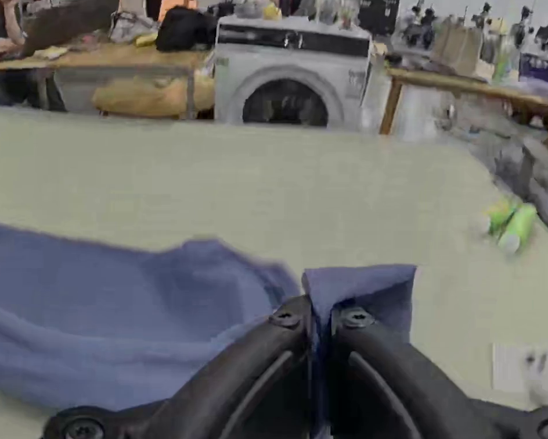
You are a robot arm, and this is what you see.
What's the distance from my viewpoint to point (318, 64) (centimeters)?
111.0 centimeters
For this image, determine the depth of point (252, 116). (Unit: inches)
50.9 inches
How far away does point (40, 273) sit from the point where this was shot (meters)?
0.434 meters
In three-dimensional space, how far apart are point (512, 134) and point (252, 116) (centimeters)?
301.7 centimeters
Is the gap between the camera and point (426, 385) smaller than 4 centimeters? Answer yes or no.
No
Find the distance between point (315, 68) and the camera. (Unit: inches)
44.0 inches
